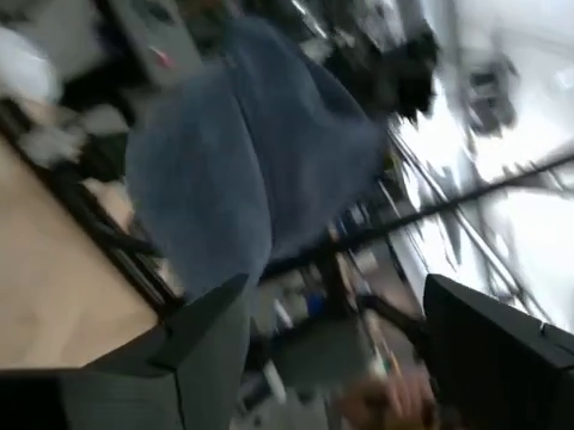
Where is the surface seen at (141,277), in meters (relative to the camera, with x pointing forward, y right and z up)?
(0.861, -0.319, -0.138)

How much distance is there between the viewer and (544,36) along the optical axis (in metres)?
2.91

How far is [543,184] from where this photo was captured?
0.76 metres

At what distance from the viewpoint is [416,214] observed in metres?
0.81

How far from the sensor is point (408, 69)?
0.41 m

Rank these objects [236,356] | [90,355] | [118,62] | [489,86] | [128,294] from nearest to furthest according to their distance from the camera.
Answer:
[236,356] < [90,355] < [128,294] < [118,62] < [489,86]

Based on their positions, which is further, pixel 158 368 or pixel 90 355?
pixel 90 355

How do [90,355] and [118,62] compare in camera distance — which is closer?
[90,355]

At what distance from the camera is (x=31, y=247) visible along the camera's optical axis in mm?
621

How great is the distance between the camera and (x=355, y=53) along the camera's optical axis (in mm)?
382

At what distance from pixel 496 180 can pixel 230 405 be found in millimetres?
830

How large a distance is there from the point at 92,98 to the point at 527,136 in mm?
3748

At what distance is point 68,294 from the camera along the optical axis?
65.7cm

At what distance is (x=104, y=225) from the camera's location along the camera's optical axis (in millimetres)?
794

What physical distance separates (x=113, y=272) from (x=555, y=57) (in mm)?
3448

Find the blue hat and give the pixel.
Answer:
[250,167]

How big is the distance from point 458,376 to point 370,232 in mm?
748

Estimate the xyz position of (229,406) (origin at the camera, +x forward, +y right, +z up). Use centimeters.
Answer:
(8.4, -1.3, -4.2)
